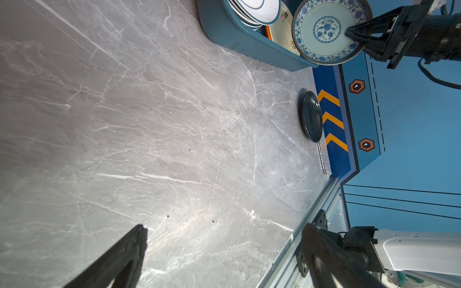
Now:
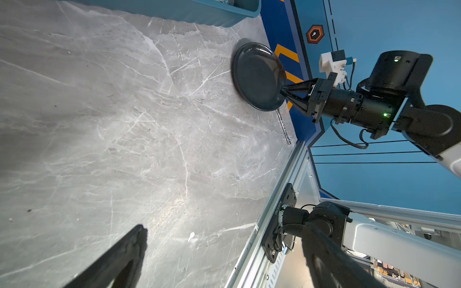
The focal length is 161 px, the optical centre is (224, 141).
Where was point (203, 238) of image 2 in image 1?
[258, 219]
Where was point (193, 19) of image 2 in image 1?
[275, 63]
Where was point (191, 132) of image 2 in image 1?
[262, 136]
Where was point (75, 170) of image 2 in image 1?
[208, 136]
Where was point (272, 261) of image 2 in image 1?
[303, 275]
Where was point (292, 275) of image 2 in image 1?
out of view
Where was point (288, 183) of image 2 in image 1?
[321, 209]
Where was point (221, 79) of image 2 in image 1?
[282, 105]
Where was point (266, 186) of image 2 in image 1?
[303, 202]
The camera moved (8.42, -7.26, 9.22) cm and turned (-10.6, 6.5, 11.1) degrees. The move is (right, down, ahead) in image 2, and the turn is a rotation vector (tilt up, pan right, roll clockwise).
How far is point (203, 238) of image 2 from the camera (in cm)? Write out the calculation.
Match in image 1: (258, 219)
Lens distortion: small, but non-square pixels can throw off triangulation
Estimated depth ≈ 25.5 cm
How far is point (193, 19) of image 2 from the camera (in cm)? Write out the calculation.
Match in image 1: (275, 63)
Lens distortion: small, but non-square pixels can throw off triangulation
Estimated depth ≈ 25.3 cm
